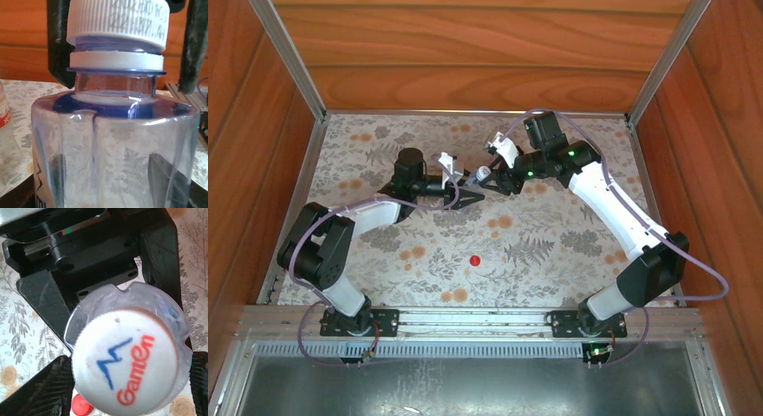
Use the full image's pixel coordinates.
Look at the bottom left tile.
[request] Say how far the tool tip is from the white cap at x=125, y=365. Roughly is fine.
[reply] about 28 millimeters
